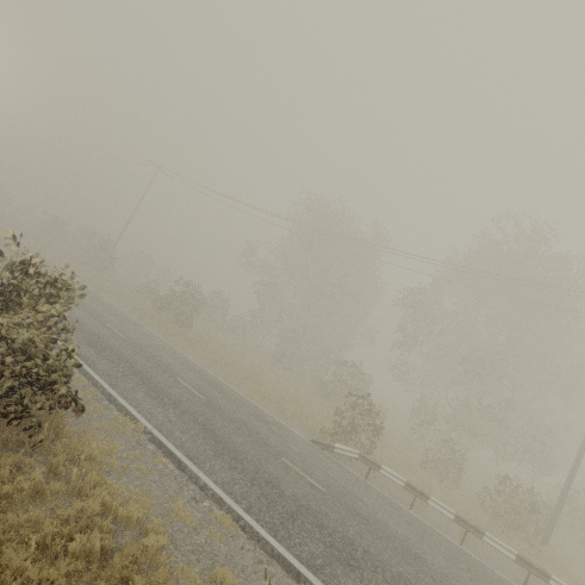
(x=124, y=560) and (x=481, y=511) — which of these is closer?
(x=124, y=560)

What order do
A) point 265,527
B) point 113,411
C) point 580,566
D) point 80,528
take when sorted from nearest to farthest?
point 80,528 → point 265,527 → point 113,411 → point 580,566

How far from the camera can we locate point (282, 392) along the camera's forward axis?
74.9 feet

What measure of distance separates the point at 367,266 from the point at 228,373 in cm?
1878

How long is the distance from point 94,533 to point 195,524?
2123mm

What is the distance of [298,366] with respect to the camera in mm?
32192

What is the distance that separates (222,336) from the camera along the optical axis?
106ft

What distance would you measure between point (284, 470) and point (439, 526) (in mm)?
6790

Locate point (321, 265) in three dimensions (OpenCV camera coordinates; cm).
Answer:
(255, -224, 3203)

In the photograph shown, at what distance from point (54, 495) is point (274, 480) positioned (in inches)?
215

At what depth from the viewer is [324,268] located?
3191 centimetres

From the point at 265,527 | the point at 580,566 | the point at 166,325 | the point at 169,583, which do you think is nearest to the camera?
the point at 169,583

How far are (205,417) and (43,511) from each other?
6716 mm

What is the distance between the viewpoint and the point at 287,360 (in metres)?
33.0

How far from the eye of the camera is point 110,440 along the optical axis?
966cm

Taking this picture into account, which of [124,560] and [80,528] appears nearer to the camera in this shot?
[124,560]

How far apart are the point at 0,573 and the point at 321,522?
21.6 ft

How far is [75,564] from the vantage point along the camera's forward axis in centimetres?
543

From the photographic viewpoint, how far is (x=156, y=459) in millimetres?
9686

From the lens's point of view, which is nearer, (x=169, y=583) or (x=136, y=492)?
(x=169, y=583)

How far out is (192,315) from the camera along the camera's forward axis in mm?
27851
